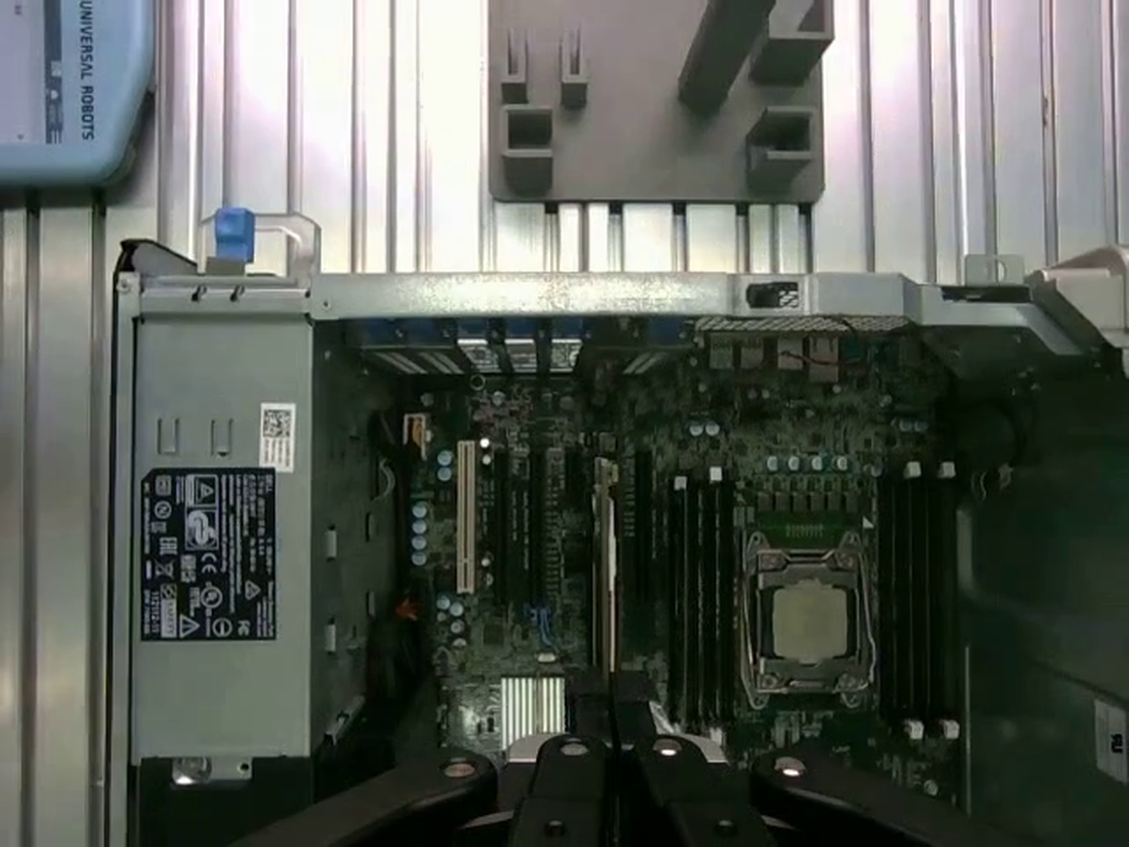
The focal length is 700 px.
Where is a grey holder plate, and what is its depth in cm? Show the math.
Position in the image: (590, 119)
Edges: (489, 101), (821, 101)
Size in the image = 821 − 489 = 332 px
Real size ≈ 20.7 cm
Distance from the camera = focal length × real size ÷ size in the image = 700 × 20.7 ÷ 332 = 43.6 cm
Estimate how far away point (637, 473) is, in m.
0.41
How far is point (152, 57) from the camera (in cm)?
40.2
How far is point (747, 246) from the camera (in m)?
0.44
